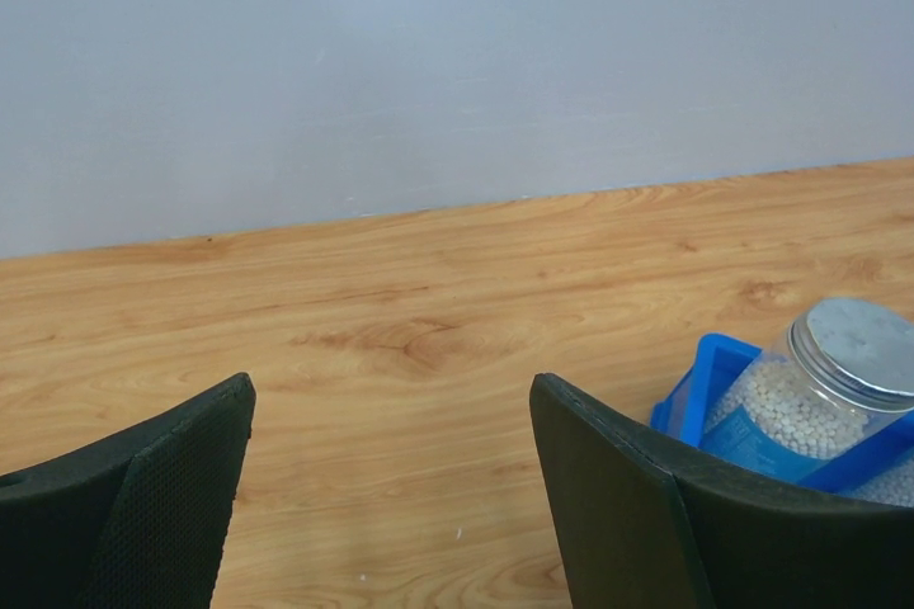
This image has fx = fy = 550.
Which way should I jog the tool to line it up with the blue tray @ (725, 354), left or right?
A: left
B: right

B

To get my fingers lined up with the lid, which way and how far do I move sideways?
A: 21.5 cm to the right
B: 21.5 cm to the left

A

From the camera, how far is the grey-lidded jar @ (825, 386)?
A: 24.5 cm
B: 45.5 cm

A

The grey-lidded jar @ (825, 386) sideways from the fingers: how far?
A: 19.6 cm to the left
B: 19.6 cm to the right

B

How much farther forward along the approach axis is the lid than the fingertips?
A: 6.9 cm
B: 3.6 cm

A

